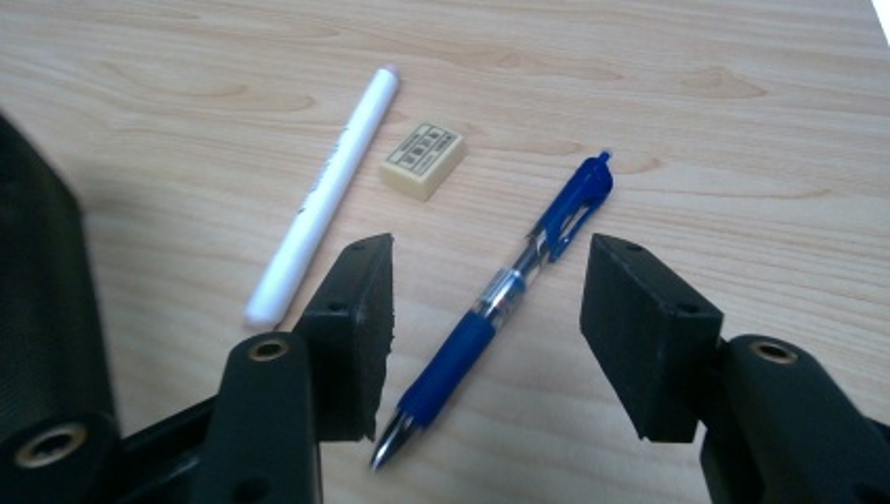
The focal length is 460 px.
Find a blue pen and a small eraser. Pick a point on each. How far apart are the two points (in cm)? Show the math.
Blue pen: pixel (580, 200), depth ≈ 17.1 cm
Small eraser: pixel (418, 164), depth ≈ 18.5 cm
Offset across the image ≈ 6.3 cm
Depth offset = 18.5 − 17.1 = 1.4 cm
Distance = √(offset across the image² + depth offset²) = √(6.3² + 1.4²) = 6.5 cm
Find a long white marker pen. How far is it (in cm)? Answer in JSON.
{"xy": [282, 278], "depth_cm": 15.9}
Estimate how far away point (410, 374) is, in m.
0.147
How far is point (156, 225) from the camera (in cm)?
19.0
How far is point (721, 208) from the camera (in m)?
0.180
